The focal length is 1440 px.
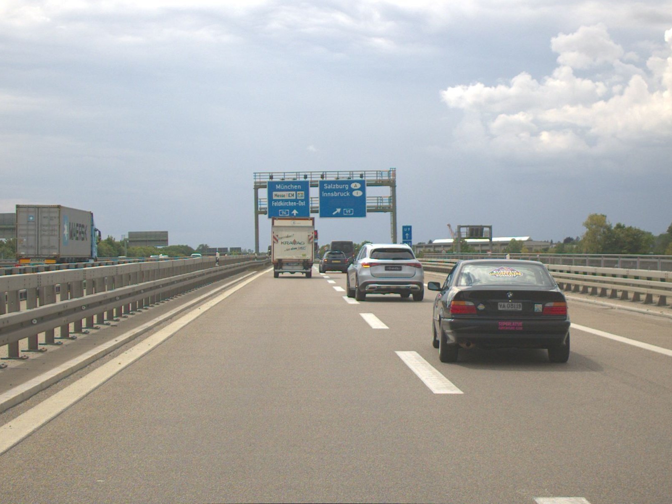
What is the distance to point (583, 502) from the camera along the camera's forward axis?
28.3ft

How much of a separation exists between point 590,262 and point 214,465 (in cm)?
4155

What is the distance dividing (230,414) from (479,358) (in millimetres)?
7112

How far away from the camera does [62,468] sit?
9797mm

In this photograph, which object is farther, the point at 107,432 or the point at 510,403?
the point at 510,403

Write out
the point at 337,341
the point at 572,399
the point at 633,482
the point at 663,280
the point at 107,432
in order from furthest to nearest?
the point at 663,280 > the point at 337,341 > the point at 572,399 > the point at 107,432 > the point at 633,482

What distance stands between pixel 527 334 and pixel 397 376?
166 centimetres

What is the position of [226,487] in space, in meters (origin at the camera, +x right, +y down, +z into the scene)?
(-0.68, 1.46, 8.94)

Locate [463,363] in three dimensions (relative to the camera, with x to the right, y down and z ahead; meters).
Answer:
(1.57, 1.36, 17.77)

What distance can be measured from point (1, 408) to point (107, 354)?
254 inches

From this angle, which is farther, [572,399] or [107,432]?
[572,399]

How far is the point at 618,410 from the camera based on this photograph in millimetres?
13313

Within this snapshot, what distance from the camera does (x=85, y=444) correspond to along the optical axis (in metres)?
10.9

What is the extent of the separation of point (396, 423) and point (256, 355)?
25.0 ft

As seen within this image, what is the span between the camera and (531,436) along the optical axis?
11.6 m

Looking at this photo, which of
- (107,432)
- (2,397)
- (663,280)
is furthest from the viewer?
(663,280)

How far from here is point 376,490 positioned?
9.09 meters

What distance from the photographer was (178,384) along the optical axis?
617 inches

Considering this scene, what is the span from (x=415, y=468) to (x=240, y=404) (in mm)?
4167

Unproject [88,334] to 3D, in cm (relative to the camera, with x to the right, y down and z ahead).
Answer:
(-384, 127, 2227)

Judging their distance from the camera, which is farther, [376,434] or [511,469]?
[376,434]

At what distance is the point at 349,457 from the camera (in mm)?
10329

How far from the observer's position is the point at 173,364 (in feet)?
60.1
